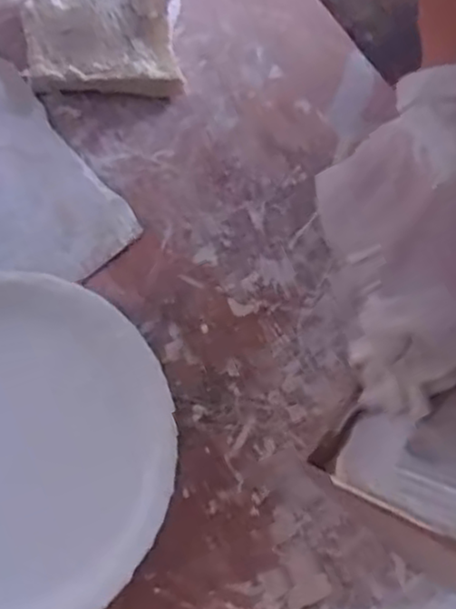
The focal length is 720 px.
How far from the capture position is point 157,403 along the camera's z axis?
0.364 metres

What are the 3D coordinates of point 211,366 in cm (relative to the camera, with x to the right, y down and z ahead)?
(-0.8, 3.4, 42.0)

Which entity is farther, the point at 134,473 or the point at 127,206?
the point at 127,206

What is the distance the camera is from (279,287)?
1.416 ft

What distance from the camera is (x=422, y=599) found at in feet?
1.226

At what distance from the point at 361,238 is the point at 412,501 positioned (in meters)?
0.106

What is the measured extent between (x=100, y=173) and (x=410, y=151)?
0.800 feet

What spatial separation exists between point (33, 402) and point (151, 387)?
5.5 centimetres

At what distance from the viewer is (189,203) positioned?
1.489 feet

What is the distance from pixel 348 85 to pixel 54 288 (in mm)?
235

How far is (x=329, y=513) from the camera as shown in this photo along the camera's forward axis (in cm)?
39.2

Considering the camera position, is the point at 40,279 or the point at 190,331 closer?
the point at 40,279

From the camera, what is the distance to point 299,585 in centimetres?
38.2

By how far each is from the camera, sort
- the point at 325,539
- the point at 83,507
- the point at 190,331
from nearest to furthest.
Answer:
the point at 83,507 < the point at 325,539 < the point at 190,331

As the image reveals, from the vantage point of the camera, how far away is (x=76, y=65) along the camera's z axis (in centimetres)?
45.9

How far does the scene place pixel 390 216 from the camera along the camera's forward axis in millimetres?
266

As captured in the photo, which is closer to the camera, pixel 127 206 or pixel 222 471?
pixel 222 471

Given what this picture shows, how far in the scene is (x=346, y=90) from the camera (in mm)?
468

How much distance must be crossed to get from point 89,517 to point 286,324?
15.0 cm

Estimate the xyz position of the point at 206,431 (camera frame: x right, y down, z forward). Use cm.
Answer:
(-1.0, 6.9, 40.8)

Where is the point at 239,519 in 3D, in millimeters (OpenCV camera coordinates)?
(8, 112, 393)

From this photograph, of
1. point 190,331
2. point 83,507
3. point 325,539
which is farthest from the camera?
point 190,331

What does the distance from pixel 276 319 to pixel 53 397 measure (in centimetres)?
13.3
